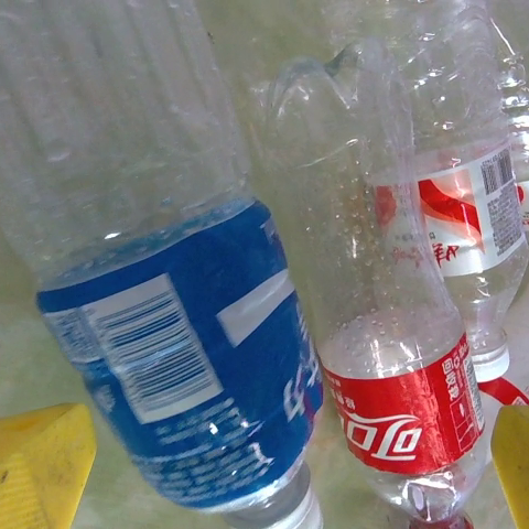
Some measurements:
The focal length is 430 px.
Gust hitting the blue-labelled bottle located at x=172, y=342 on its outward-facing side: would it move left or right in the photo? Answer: right
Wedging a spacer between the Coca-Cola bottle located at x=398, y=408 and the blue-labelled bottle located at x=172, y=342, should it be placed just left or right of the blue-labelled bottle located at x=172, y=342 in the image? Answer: right
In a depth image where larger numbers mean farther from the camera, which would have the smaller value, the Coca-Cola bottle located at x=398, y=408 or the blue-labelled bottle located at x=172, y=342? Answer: the blue-labelled bottle
